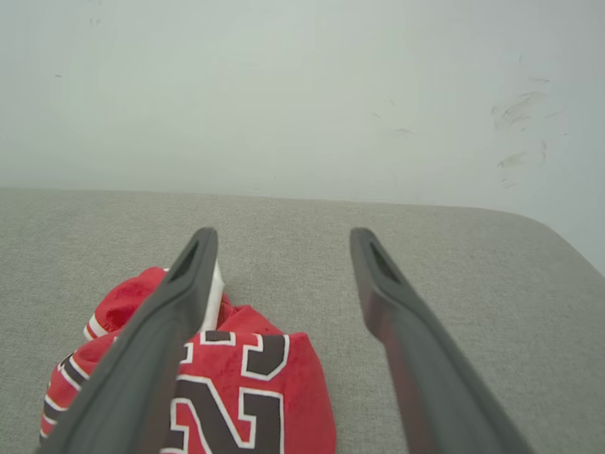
### how far away is the spot at 127,98 from the camera in this shot
Answer in mm.
599 mm

### distance from the spot at 590,378 to the spot at 259,68 in mm?
577 mm

### What's the camera depth reading for the spot at 208,383 in mm?
172 mm

### camera to the spot at 19,191 distance pls
Answer in mm.
530 mm

### Say the depth of the spot at 590,378. Answer in mm.
281 mm

